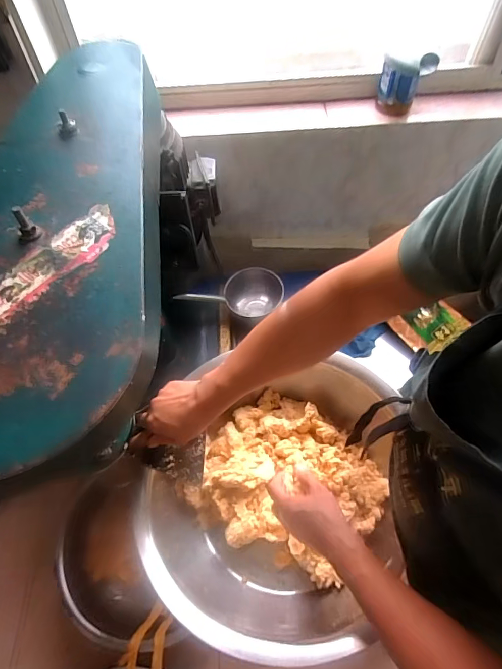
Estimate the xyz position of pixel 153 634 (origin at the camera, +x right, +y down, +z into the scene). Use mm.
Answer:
(-261, 801, 1078)

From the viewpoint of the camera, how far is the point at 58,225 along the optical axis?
483 millimetres

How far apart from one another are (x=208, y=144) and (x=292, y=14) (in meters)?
0.295

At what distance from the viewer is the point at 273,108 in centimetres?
100.2

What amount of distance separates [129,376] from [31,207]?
269 millimetres

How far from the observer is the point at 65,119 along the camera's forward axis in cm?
55.7

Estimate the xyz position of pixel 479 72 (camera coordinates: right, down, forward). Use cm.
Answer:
(54.5, -62.6, 96.5)

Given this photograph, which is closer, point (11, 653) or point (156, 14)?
point (156, 14)

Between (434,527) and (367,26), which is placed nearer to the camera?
(434,527)

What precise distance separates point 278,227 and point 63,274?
0.802 meters

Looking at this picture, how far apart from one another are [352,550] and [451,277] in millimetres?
335

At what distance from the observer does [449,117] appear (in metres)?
0.957

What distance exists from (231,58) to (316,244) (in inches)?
20.17

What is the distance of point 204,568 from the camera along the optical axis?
0.660m

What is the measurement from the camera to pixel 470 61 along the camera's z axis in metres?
0.967

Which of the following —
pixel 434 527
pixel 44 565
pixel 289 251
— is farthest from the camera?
pixel 44 565

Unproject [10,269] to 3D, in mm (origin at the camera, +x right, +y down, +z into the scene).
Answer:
(-266, -72, 447)

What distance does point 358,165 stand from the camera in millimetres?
1013

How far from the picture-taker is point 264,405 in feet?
2.611

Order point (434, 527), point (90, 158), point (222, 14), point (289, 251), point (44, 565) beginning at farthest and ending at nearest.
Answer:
point (44, 565) → point (289, 251) → point (222, 14) → point (90, 158) → point (434, 527)

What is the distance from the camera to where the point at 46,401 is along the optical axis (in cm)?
37.4

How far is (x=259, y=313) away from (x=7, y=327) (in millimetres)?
838
